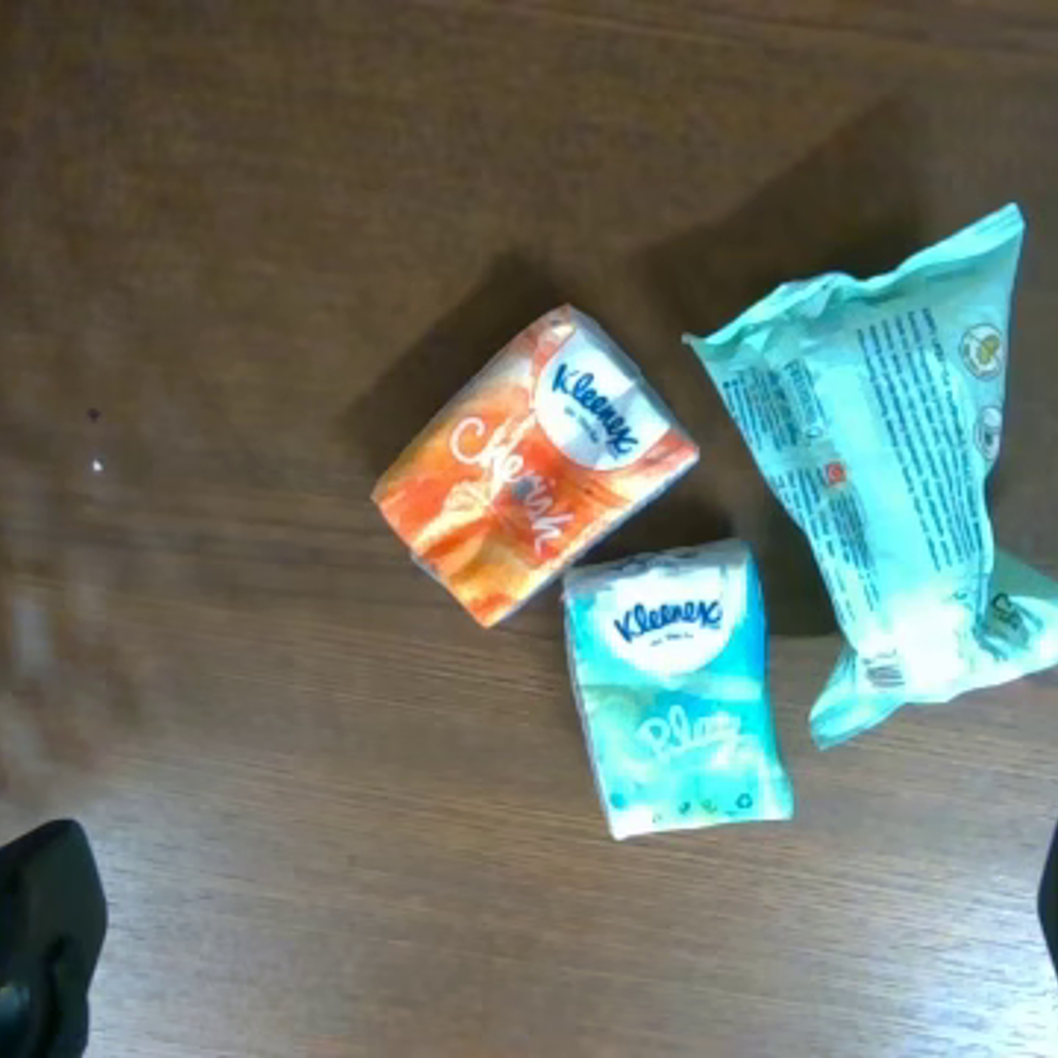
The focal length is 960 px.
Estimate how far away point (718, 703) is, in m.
0.252
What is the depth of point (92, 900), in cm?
9.5
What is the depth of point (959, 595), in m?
0.222
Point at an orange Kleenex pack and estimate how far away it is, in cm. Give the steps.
Location: (553, 445)
Edges: (415, 555), (636, 375)
Span in the image = √((636 - 415)² + (555 - 375)²) = 285 px
Real span ≈ 7.6 cm
Distance from the camera = focal length × real span / span in the image = 960 × 7.6 / 285 = 25.6 cm
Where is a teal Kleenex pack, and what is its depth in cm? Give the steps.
Location: (665, 612)
Edges: (654, 556), (696, 826)
Span in the image = √((696 - 654)² + (826 - 556)²) = 273 px
Real span ≈ 7.5 cm
Distance from the camera = focal length × real span / span in the image = 960 × 7.5 / 273 = 26.4 cm
